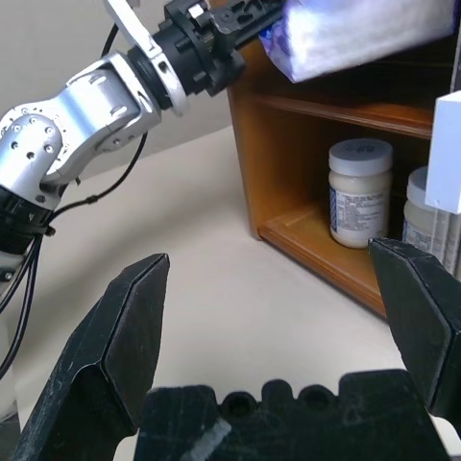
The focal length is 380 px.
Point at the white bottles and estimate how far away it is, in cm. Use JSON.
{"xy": [360, 192], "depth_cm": 33.0}
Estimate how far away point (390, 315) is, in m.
0.095
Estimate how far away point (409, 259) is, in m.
0.087
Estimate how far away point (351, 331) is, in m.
0.294
